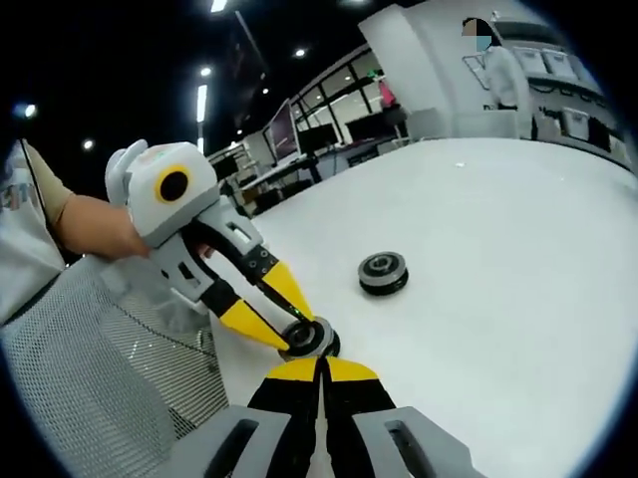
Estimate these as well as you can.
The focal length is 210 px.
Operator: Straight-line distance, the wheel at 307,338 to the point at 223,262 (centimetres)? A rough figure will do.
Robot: 31 centimeters
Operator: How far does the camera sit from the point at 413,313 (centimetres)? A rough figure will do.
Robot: 14 centimeters
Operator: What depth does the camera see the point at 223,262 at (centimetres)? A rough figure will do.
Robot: 39 centimeters
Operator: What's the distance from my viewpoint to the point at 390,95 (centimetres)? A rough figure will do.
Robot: 178 centimeters
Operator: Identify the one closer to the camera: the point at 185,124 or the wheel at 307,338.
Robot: The wheel at 307,338
